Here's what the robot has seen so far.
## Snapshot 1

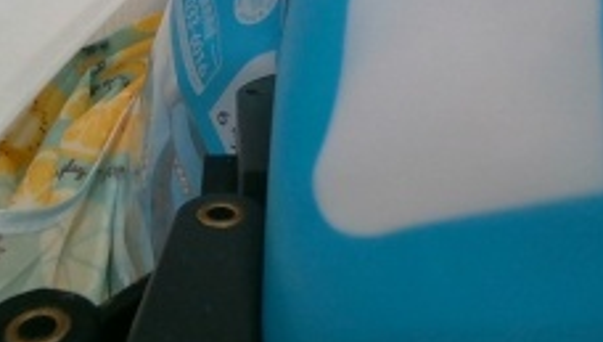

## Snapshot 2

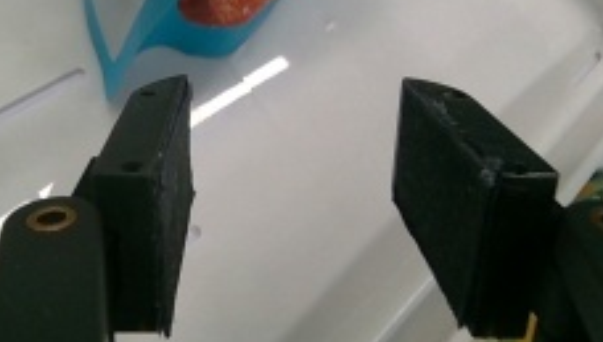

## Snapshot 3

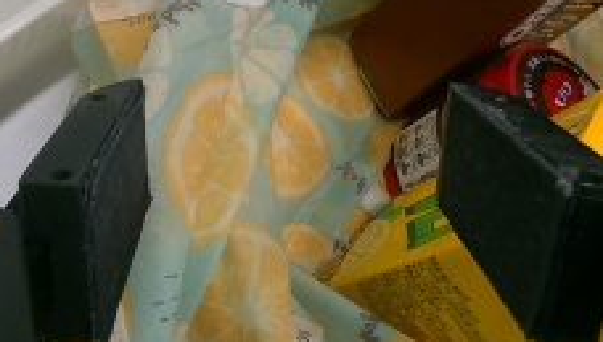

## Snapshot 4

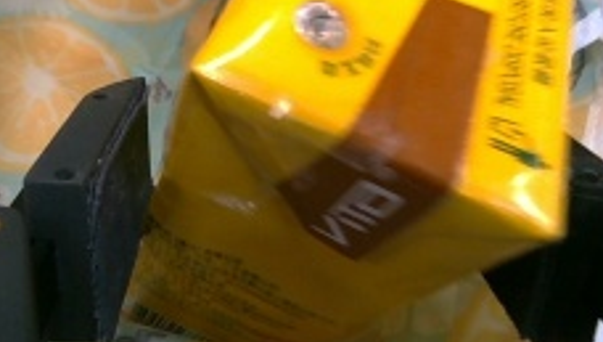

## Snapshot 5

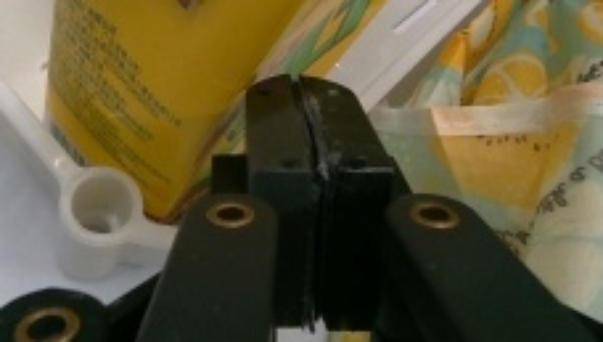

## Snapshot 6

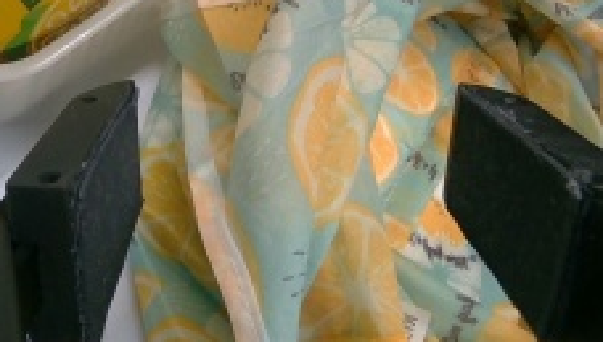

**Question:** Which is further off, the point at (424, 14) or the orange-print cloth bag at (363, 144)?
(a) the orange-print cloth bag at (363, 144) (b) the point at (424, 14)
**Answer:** b

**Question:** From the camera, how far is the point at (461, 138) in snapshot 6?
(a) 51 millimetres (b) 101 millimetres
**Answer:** b

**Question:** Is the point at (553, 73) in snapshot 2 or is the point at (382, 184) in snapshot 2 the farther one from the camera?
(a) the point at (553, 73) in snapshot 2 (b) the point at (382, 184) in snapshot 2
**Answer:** a

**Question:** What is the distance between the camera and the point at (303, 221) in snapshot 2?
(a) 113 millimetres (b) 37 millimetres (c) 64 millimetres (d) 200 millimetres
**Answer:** d

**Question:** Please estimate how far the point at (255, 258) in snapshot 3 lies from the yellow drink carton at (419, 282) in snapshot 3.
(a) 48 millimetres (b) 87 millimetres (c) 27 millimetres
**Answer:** a

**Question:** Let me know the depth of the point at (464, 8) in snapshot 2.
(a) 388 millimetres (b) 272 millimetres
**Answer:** b

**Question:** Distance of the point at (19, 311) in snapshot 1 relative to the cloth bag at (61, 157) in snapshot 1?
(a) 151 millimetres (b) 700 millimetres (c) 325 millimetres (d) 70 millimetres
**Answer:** a

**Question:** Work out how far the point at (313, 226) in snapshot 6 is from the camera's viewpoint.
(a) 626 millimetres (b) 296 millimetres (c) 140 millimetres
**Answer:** c

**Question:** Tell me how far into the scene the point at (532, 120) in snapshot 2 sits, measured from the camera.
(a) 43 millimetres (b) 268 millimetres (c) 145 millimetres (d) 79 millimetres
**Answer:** b

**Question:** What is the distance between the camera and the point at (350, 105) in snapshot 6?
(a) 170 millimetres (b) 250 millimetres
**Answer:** a

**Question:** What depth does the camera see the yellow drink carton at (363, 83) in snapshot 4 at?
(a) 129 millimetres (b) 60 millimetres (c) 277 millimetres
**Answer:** b

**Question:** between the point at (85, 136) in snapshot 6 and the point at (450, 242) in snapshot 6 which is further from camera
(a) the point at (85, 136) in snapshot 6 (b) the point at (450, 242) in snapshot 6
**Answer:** b

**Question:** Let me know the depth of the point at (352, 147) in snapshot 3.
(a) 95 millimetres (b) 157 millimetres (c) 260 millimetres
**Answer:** c

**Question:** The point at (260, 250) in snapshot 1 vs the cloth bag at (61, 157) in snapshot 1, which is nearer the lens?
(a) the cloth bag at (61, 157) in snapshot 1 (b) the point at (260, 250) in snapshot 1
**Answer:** b

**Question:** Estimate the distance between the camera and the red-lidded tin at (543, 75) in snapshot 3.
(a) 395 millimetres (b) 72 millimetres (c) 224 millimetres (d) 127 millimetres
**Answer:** c

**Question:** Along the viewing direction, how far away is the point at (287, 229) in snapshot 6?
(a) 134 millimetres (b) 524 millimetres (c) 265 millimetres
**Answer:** a

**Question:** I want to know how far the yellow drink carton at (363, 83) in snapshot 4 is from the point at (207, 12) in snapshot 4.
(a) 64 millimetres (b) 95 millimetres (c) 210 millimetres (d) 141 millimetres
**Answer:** d

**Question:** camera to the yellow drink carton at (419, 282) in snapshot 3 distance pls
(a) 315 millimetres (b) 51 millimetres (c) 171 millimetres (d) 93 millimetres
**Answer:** c

